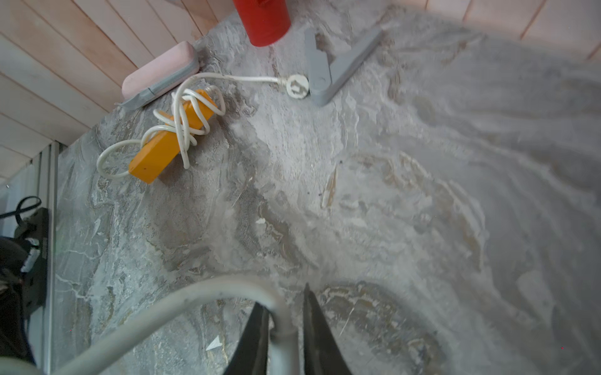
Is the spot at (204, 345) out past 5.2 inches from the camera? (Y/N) Y
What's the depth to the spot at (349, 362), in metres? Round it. About 0.18 metres.
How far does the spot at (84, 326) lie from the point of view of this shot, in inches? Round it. 11 inches, roughly.
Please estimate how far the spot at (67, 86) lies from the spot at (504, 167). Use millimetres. That's roughly 813 millimetres.
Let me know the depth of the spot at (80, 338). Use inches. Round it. It's roughly 11 inches from the lens.
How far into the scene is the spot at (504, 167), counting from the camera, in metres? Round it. The depth is 0.21 metres.
